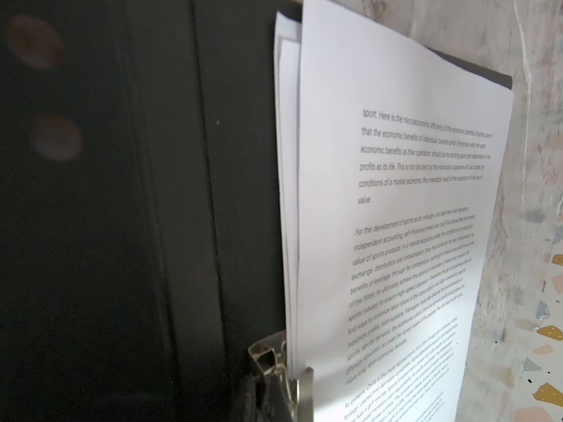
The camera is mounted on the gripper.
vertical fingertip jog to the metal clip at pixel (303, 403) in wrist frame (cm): 2.3 down
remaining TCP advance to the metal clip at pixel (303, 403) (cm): 1.3
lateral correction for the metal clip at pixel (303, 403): right
